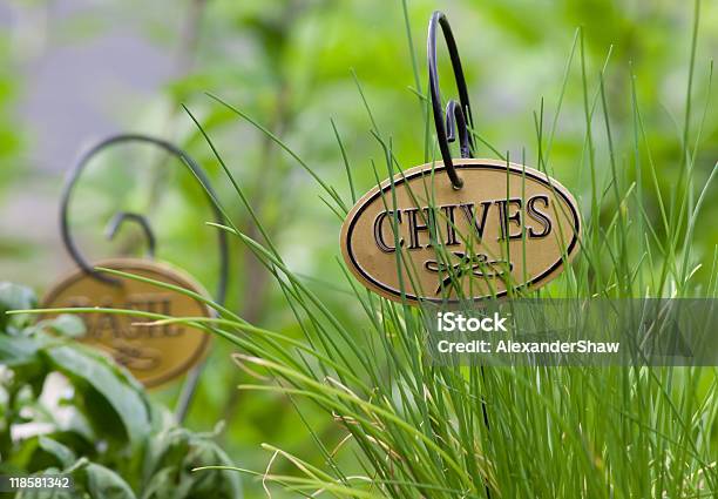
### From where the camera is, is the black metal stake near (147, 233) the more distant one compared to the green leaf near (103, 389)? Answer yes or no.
yes

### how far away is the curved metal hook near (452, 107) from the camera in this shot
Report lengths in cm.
43.8 centimeters

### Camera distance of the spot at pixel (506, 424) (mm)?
405 millimeters

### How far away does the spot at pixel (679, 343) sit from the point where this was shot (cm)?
41.5 centimeters

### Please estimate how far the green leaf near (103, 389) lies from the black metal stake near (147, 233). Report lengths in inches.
5.3 inches

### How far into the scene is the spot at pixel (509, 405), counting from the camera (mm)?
399 millimeters

